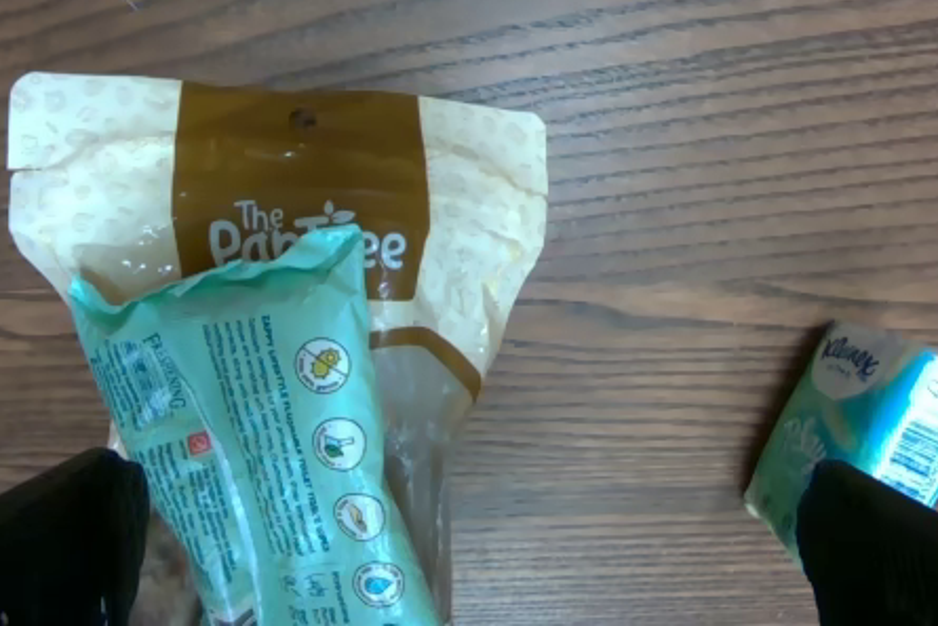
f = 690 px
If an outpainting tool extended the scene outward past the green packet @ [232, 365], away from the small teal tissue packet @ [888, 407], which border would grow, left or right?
left
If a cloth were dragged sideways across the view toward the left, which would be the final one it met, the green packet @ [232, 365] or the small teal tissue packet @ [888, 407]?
the green packet
